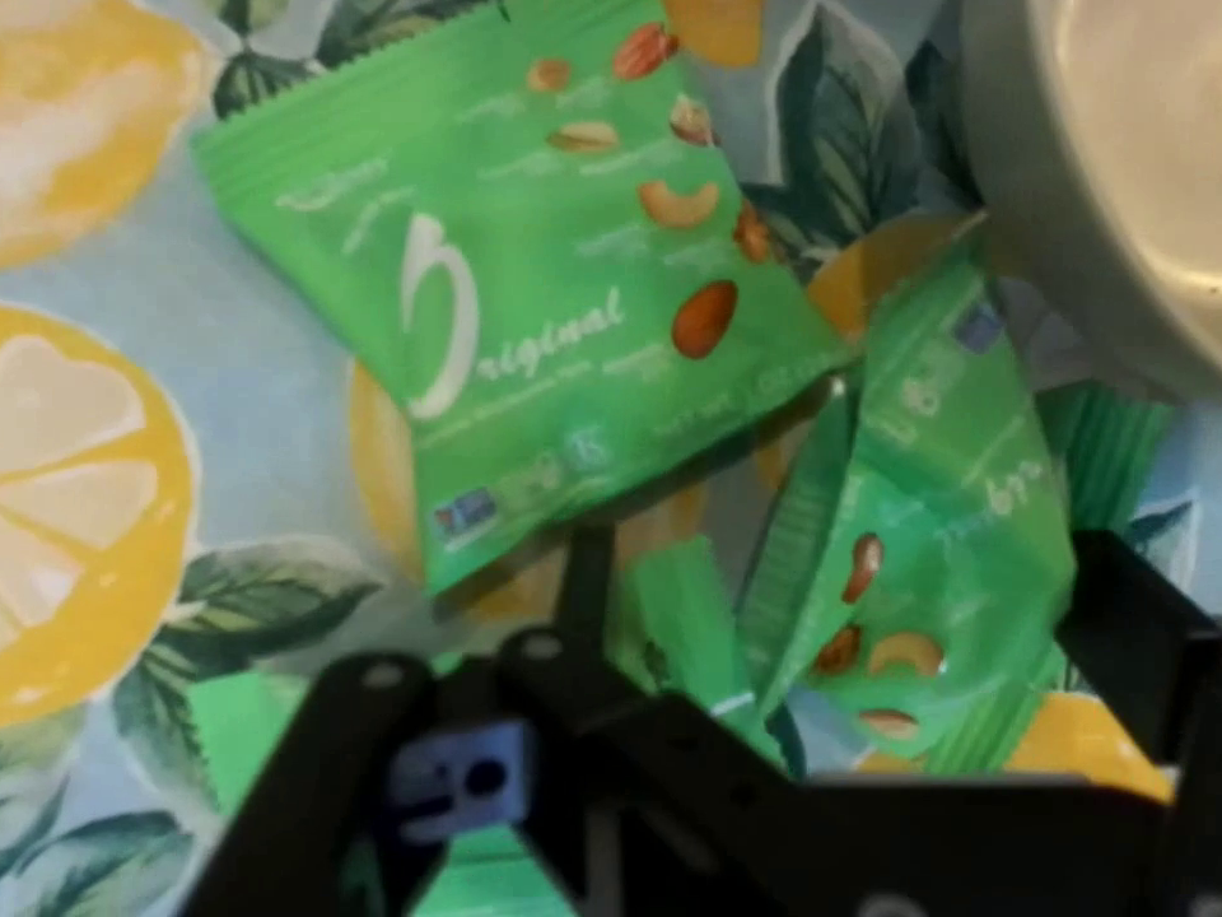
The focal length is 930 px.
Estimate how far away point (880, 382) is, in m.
0.14
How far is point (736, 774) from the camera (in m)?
0.09
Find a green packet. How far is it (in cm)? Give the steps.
Pixel: (481, 189)
Edge pixels: (351, 348), (716, 148)
Apparent size = sqrt((716 - 351)^2 + (348 - 148)^2) = 416 px
Real size: about 7.2 cm
Depth = focal length * real size / apparent size = 930 * 7.2 / 416 = 16.1 cm
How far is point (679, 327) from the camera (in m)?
0.16
